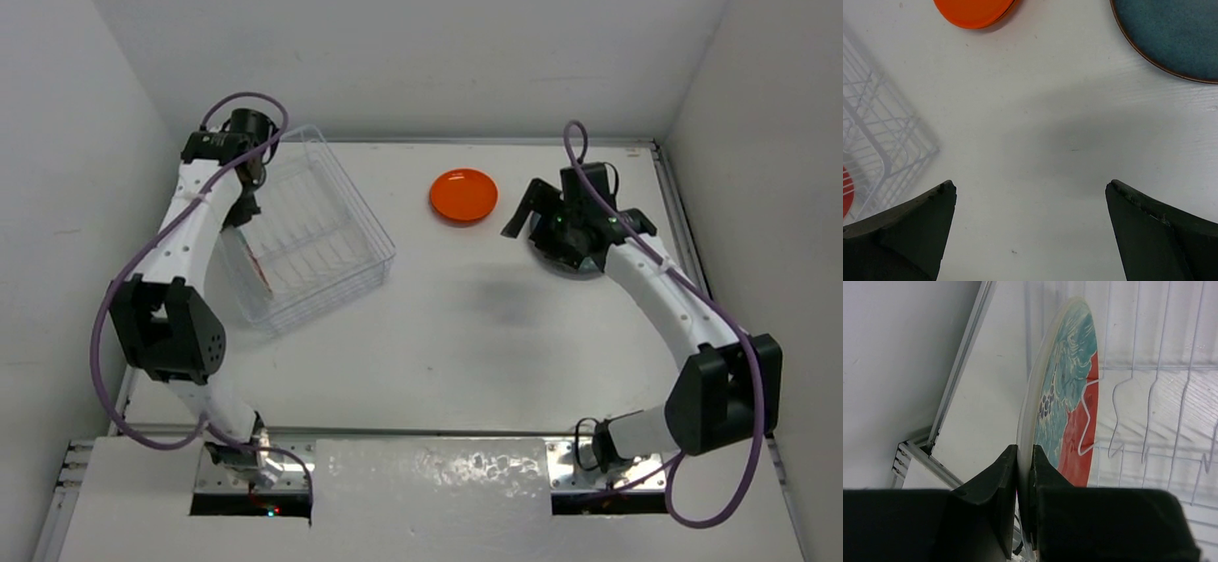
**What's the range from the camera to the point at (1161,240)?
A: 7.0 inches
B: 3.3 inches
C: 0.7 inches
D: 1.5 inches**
B

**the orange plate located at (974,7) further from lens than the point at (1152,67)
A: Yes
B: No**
A

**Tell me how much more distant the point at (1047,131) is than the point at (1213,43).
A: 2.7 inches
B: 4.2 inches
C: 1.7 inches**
B

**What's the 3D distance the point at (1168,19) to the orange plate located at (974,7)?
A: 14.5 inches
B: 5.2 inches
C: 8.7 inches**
C

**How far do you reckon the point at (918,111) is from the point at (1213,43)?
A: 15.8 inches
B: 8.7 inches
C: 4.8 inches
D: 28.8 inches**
A

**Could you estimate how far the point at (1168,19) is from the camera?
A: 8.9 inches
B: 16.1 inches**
A

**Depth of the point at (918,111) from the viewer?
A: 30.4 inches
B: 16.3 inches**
B

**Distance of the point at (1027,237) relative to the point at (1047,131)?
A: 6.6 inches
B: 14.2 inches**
A

